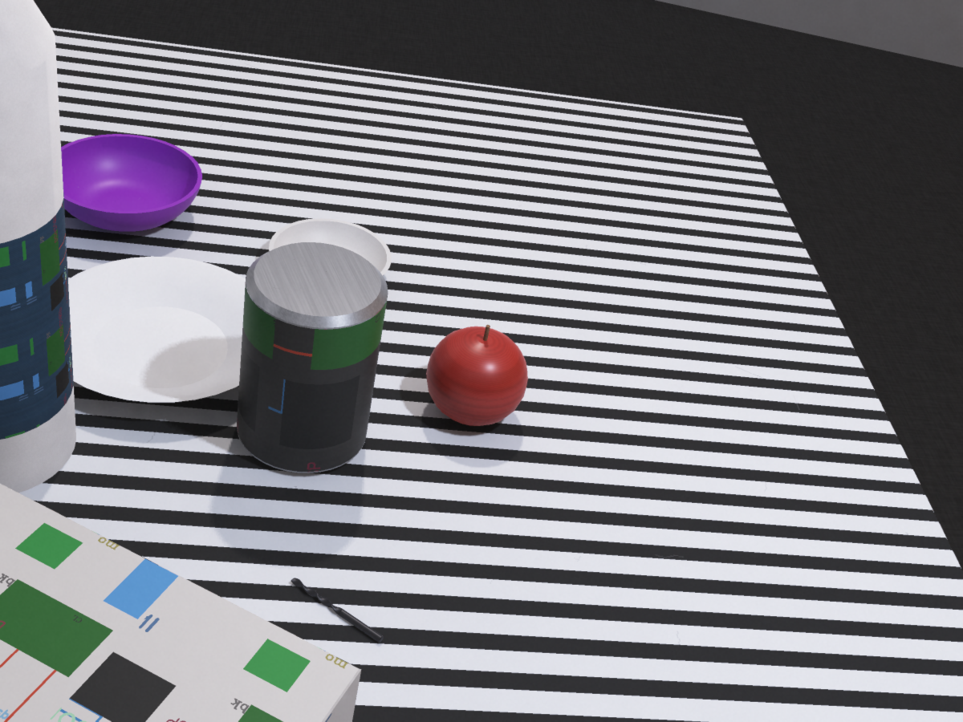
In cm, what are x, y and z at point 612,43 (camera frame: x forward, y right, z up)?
(327.8, 36.0, 87.1)

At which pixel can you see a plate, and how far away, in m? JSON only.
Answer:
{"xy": [156, 329], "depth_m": 0.733}

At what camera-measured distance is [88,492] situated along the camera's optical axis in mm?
626

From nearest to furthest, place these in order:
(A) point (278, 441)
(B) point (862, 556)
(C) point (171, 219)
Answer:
(A) point (278, 441) → (B) point (862, 556) → (C) point (171, 219)

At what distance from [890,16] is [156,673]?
3520mm

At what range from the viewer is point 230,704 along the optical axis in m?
0.479

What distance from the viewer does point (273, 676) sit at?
49.3cm

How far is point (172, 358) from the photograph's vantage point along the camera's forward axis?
2.344 feet

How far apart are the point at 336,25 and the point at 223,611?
2.740 meters

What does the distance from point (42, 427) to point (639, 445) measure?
34.4 cm

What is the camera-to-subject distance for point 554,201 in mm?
943

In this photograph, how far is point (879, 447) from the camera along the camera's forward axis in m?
0.771

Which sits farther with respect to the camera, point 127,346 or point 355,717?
point 127,346

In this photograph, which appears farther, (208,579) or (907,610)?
(907,610)

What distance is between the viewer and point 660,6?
3.560m

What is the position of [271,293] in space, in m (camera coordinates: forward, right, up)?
(0.605, -0.106, 0.034)

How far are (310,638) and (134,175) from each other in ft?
1.369

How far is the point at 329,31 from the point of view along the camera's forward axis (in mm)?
3026
